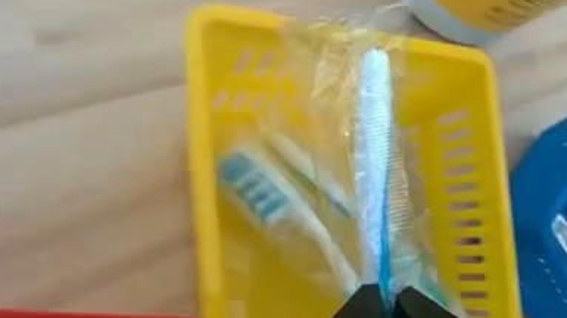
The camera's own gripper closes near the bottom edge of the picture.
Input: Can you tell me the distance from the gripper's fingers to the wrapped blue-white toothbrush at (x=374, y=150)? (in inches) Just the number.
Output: 1.5
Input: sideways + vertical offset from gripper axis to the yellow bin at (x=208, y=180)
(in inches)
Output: left 1.7, up 1.1
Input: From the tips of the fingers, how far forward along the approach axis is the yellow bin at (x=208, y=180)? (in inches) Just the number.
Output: 0.6
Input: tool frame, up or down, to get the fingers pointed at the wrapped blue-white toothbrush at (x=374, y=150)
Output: up
